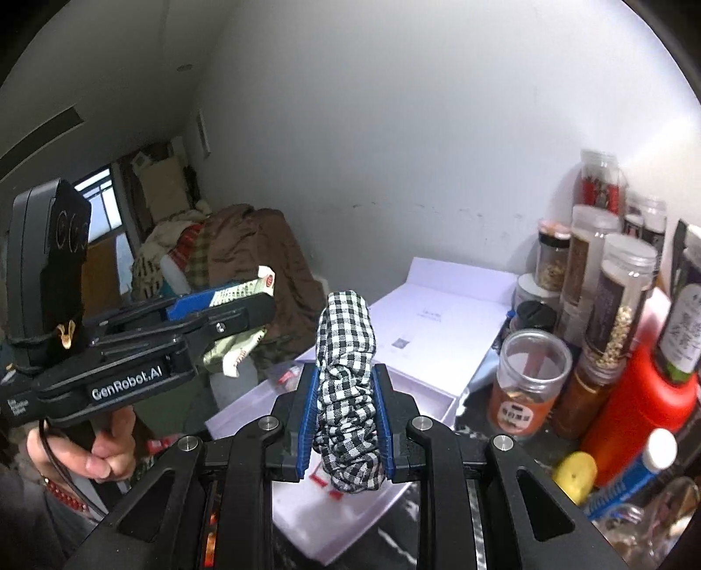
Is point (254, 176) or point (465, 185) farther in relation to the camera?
point (254, 176)

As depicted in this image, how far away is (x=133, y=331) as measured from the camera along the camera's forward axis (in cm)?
9.6

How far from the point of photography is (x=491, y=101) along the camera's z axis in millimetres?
288

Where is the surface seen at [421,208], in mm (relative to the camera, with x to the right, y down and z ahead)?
(153, -185, 509)

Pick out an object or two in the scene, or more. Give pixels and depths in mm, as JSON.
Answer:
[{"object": "black-and-white checked fabric scrunchie", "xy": [348, 372], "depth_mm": 107}]

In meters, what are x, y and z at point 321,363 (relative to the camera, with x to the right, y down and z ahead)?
(-0.010, 0.027, 0.113)

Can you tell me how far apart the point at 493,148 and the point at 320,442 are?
1.477 ft

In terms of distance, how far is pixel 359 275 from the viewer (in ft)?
2.579

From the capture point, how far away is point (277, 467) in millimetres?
60

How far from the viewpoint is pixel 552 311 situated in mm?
275

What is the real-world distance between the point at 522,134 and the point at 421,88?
0.204 m

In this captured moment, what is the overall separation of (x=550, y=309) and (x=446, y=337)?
15.2 centimetres

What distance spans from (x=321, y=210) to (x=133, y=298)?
1896 mm

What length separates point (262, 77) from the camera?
0.700 m

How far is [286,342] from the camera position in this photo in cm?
86.1

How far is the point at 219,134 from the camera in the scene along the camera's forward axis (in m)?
1.267

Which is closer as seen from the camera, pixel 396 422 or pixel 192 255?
pixel 396 422

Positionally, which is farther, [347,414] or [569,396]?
[569,396]
